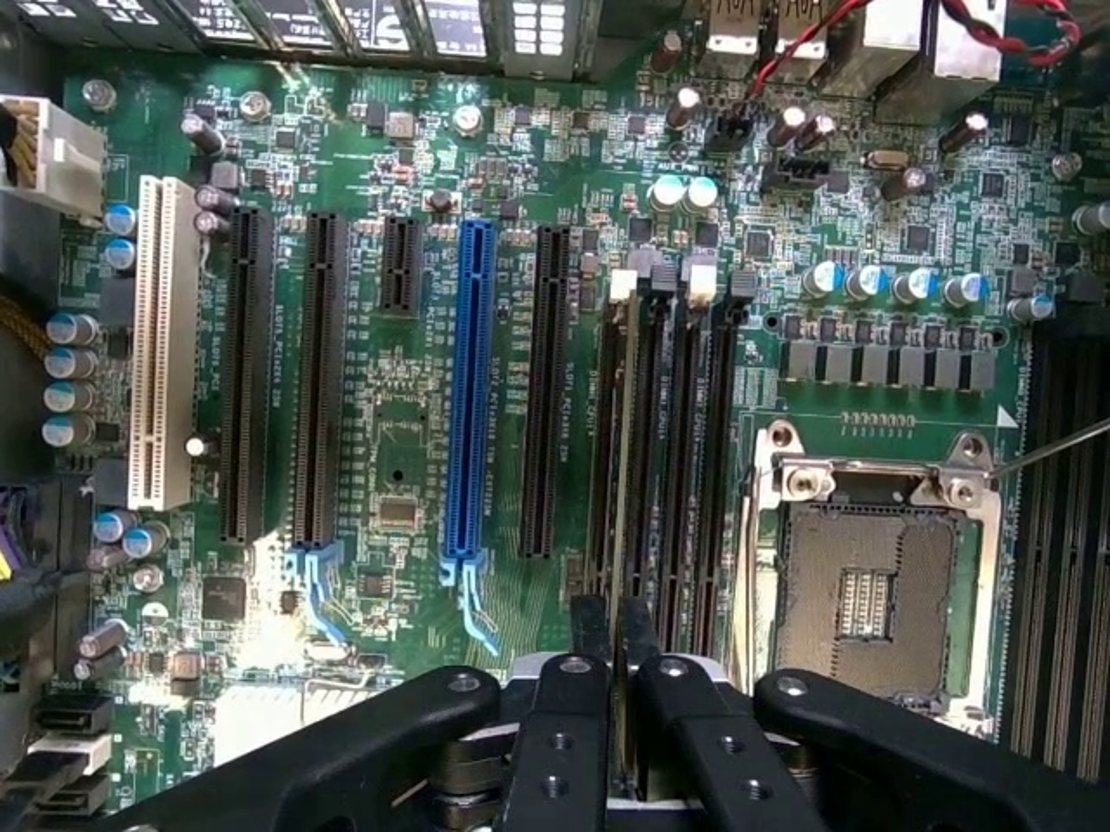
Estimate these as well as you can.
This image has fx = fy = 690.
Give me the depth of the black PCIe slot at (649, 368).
7.4 inches
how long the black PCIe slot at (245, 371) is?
3.4 inches
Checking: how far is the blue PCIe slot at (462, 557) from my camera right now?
7.1 inches
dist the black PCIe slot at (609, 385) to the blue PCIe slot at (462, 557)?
2.4 inches
